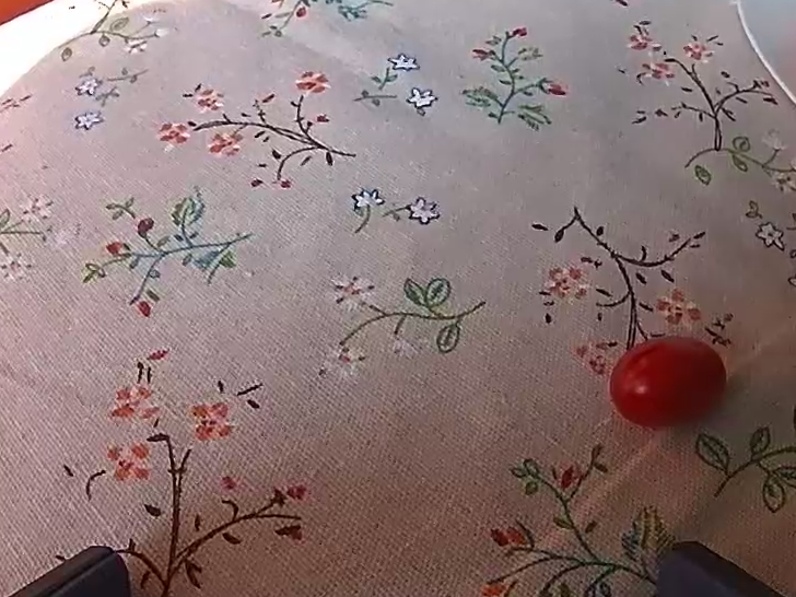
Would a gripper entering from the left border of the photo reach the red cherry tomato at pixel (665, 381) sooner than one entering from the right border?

No.

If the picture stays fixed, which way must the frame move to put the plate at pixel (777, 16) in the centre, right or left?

Right.

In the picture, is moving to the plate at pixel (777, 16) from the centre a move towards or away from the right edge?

Towards.

